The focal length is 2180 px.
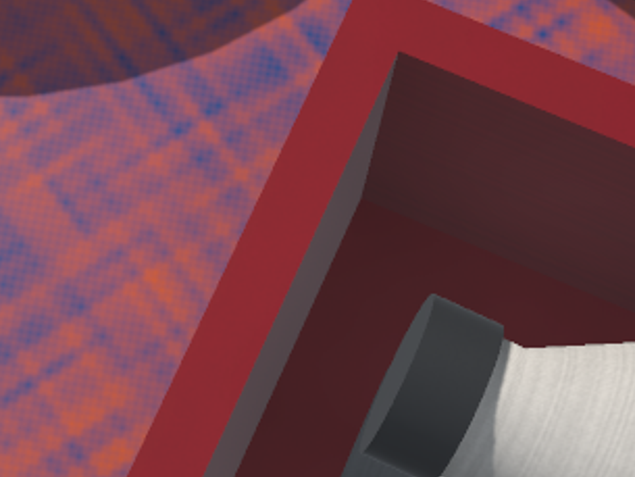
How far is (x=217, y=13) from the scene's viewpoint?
49.9 cm

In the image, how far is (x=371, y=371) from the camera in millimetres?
467

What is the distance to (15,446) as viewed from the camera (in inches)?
18.01

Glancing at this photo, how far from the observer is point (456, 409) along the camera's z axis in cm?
35.9

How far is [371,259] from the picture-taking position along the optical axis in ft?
1.562

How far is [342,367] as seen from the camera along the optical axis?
0.467 meters

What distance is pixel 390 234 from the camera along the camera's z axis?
0.479 metres

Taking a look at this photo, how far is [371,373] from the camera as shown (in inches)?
18.37

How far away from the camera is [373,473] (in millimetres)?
424
